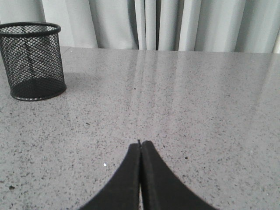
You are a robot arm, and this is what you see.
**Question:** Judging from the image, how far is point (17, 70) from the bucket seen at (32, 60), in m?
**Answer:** approx 0.025 metres

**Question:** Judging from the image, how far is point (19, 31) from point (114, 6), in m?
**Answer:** approx 0.305 metres

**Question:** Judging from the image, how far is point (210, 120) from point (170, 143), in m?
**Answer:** approx 0.077 metres

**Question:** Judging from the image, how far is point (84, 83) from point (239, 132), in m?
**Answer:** approx 0.255 metres

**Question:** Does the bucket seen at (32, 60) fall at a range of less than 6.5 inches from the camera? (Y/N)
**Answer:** N.

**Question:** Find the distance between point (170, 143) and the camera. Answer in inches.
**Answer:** I'd estimate 9.4 inches.

